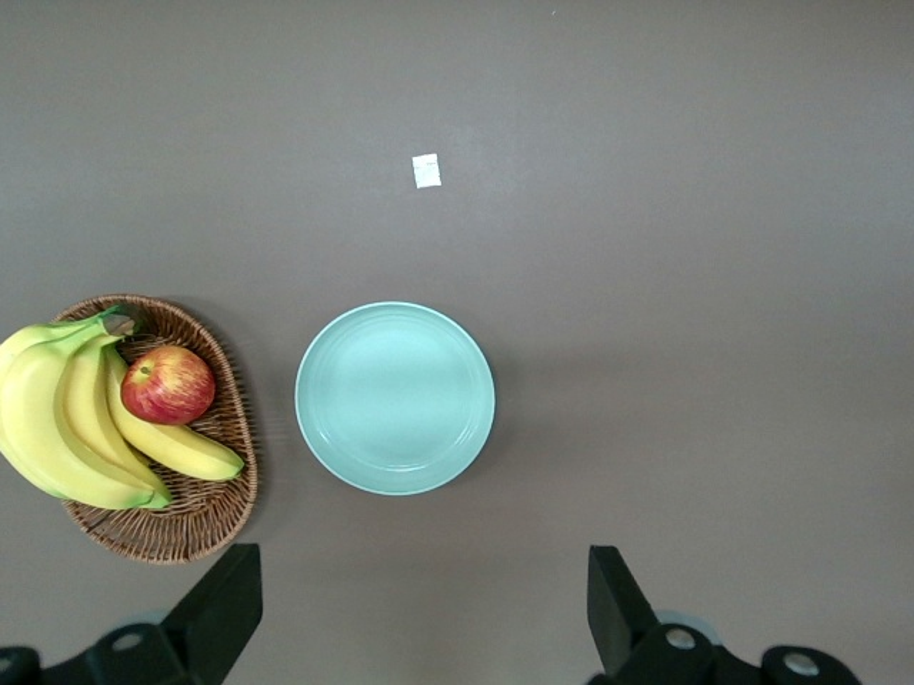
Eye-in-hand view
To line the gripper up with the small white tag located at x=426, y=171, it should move 24 millimeters left and 199 millimeters up.
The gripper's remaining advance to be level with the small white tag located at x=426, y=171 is 387 millimeters.
